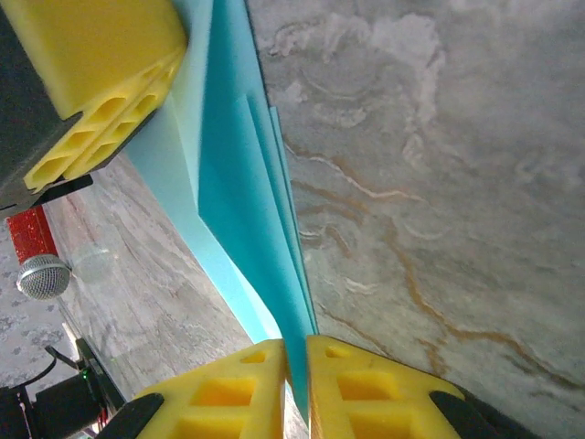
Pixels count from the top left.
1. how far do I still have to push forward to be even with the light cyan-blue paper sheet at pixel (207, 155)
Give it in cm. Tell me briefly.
Approx. 4 centimeters.
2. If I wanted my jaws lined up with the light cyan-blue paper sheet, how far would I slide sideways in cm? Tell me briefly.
3 centimeters to the left, more or less.
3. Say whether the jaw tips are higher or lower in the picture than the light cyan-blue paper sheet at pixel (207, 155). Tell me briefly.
The jaw tips are lower in the picture.
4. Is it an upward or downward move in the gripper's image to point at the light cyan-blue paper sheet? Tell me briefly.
Camera frame says up.
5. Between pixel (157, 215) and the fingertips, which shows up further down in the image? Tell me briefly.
In the image, the fingertips appear further down.
